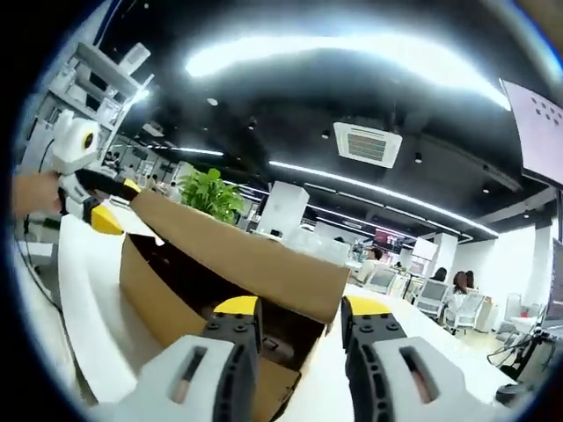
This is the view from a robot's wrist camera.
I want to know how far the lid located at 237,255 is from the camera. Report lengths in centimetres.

12.0 cm

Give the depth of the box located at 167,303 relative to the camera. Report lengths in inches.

5.0 in

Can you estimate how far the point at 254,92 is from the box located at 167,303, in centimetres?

293.3 cm

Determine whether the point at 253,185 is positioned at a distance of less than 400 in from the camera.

yes

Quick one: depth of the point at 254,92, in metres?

2.285 m

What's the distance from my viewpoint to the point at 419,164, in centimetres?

254.5 cm

